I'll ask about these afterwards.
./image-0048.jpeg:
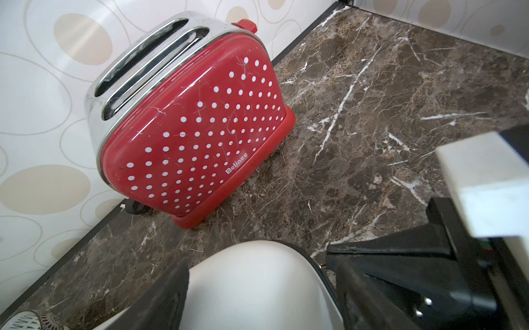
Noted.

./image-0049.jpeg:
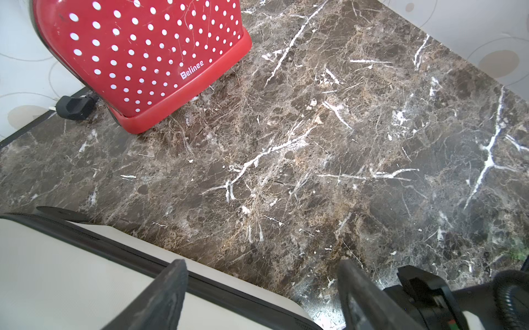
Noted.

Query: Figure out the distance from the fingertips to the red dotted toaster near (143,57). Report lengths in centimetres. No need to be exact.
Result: Distance is 28 cm.
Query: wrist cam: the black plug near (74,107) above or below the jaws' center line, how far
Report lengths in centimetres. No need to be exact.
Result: Move 3 cm up.
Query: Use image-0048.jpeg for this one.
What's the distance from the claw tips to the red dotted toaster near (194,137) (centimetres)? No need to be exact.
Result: Close to 17 cm.
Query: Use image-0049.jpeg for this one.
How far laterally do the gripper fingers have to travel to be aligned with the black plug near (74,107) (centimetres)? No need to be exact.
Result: It comes to 32 cm left.
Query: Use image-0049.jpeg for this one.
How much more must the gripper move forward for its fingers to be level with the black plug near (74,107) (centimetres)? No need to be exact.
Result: Looks like 26 cm.
